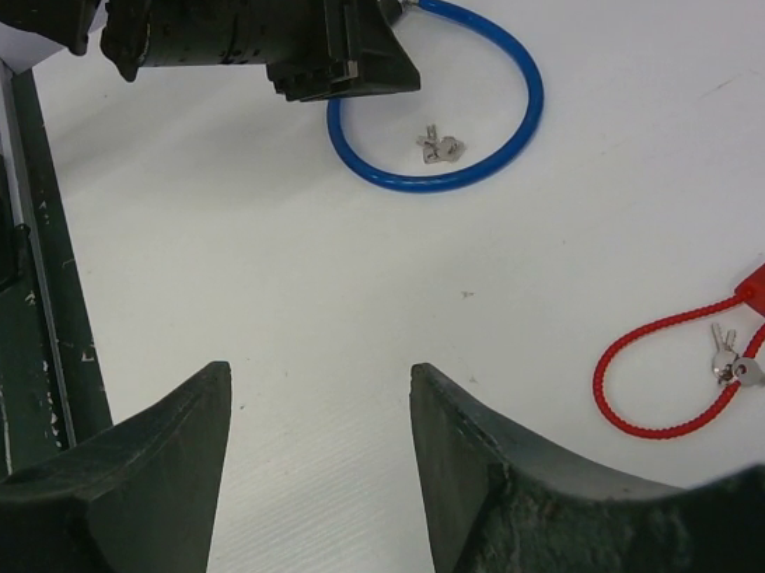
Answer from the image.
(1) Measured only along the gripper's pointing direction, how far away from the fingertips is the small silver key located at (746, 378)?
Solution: 78 mm
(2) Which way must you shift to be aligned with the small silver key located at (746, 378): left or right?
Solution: Right
